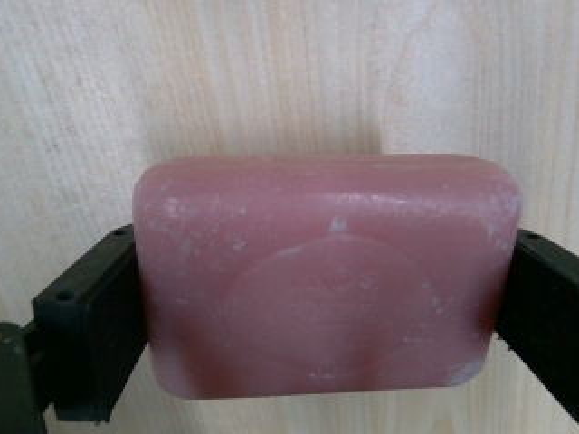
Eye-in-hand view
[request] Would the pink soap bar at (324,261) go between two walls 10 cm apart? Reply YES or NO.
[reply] YES
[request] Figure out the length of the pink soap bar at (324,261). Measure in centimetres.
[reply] approximately 7.0 cm
